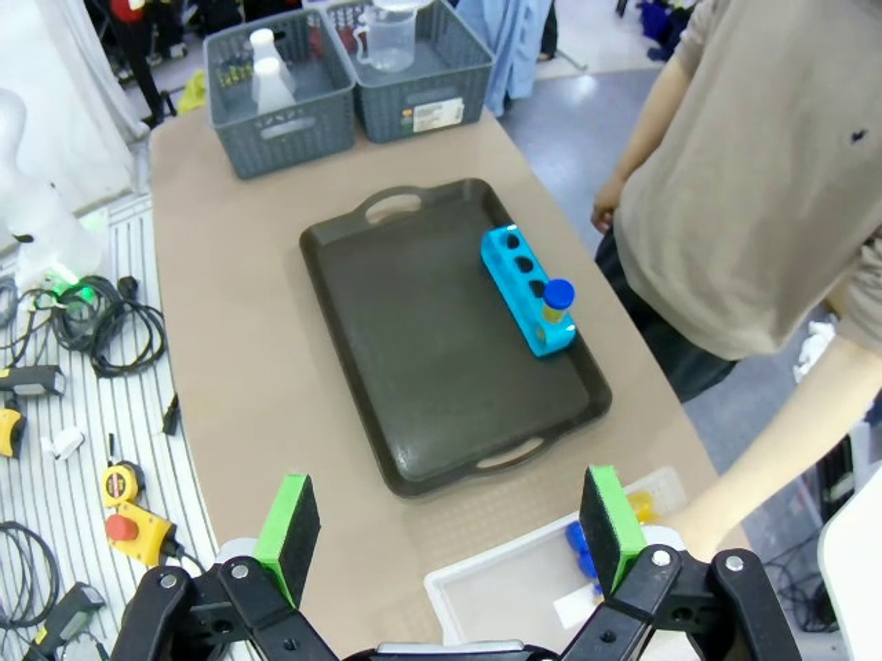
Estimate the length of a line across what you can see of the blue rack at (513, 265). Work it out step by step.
True size ≈ 17.5 cm
Edge pixels: (495, 229), (559, 350)
Size in the image = √((559 − 495)² + (350 − 229)²) = 137 px
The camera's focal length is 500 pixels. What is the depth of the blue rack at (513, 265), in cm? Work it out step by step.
Depth = focal length × true size / size in the image = 500 × 17.5 / 137 = 63.9 cm
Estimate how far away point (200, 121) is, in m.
0.805
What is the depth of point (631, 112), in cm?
223.0
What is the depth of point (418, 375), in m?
0.604
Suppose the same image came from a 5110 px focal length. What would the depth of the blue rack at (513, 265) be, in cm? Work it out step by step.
Depth = focal length × true size / size in the image = 5110 × 17.5 / 137 = 652.7 cm
